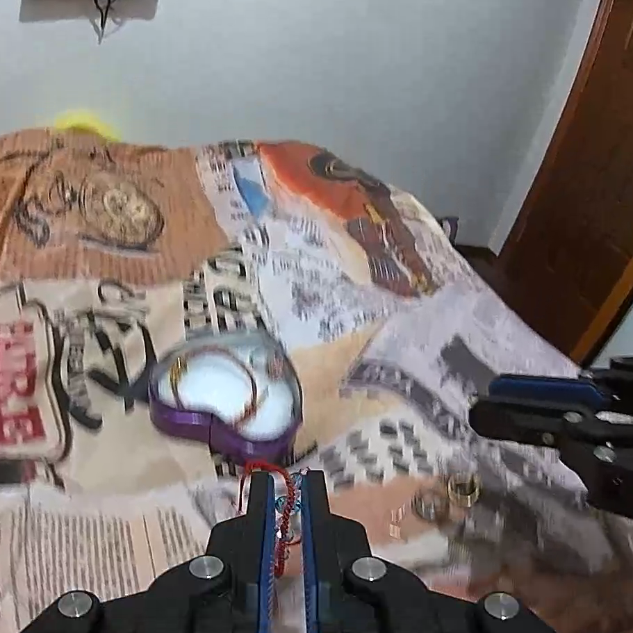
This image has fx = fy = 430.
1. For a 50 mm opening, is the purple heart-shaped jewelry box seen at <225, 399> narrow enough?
no
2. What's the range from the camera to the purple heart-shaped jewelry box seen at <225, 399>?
The purple heart-shaped jewelry box seen at <225, 399> sits about 0.271 m away.
